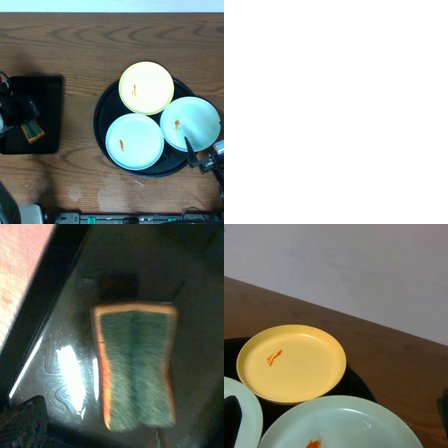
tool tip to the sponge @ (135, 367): 1.8 inches
